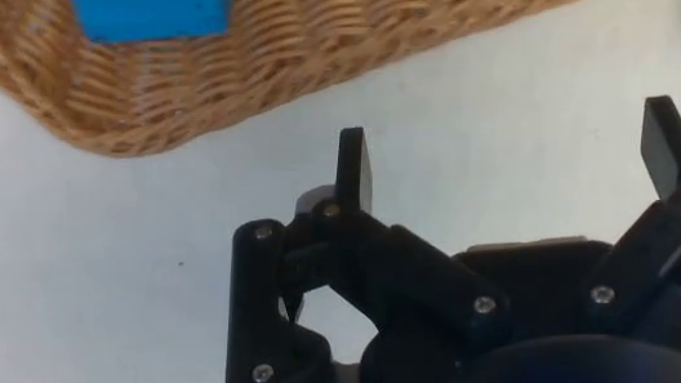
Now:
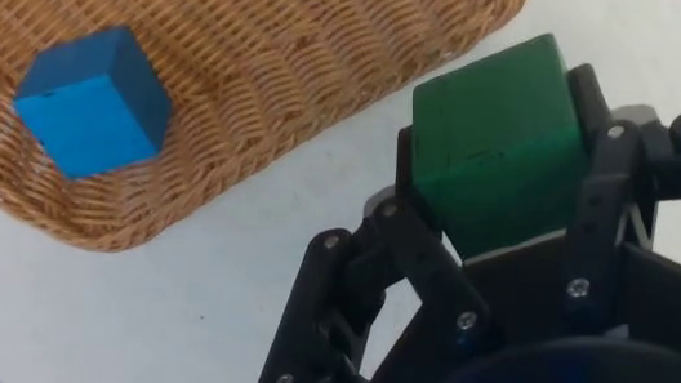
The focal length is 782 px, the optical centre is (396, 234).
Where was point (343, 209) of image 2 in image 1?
[398, 159]
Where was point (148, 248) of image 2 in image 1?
[139, 165]
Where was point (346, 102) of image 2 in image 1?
[492, 9]
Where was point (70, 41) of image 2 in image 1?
out of view
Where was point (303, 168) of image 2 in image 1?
[366, 97]
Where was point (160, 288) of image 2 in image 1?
[139, 219]
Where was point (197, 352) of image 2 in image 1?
[163, 306]
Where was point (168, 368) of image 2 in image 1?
[120, 320]
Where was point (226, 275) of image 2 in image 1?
[228, 216]
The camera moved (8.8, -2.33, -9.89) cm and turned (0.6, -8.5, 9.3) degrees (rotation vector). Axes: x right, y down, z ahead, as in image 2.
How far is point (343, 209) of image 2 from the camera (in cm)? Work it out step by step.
Match in image 1: (398, 159)
Lens distortion: small
Without the rotation = (398, 159) rotated by (-0.6, 8.5, -9.3) degrees = (503, 158)
Shift in x = 503 - 343 = 160 px
Pixels from centre = 503 - 396 = 107 px
Depth = (focal length * move right - pixels from centre * move ahead) / shift = (782 * 8.8 - 107 * (-9.89)) / 160 = (6881.6 - (-1058.23)) / 160 = 7939.83 / 160 = 49.6 cm
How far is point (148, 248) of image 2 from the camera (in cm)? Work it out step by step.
Match in image 1: (139, 165)
Lens distortion: small
Without the rotation = (139, 165) rotated by (-0.6, 8.5, -9.3) degrees = (255, 207)
Shift in x = 255 - 148 = 107 px
Pixels from centre = 255 - 396 = -141 px
Depth = (focal length * move right - pixels from centre * move ahead) / shift = (782 * 8.8 - (-141) * (-9.89)) / 107 = (6881.6 - 1394.49) / 107 = 5487.11 / 107 = 51.3 cm
